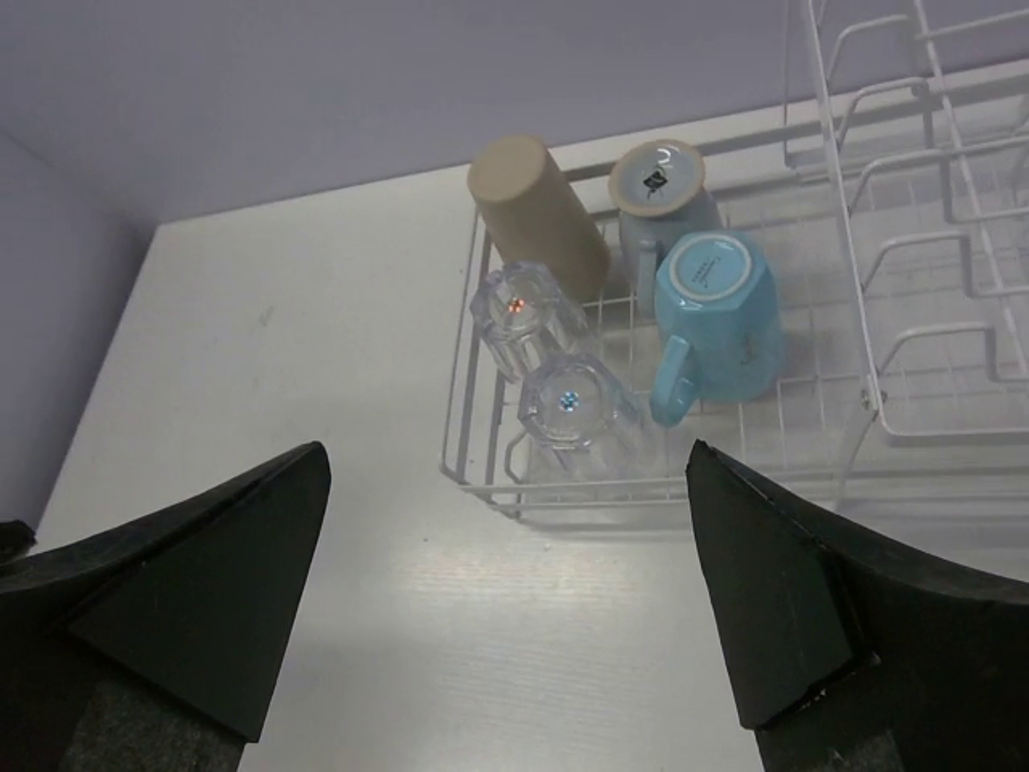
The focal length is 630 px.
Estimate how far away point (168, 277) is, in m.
0.816
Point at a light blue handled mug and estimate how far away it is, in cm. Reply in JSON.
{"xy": [724, 314], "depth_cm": 35.7}
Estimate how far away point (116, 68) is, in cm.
63.3
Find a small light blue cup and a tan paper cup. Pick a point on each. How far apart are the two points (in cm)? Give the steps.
Small light blue cup: pixel (663, 201), depth ≈ 42.6 cm
Tan paper cup: pixel (536, 214), depth ≈ 43.8 cm
Difference across the image ≈ 8.6 cm
Depth difference = 43.8 - 42.6 = 1.2 cm
Distance = √(difference across the image² + depth difference²) = √(8.6² + 1.2²) = 8.7 cm
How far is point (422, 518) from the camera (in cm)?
54.4
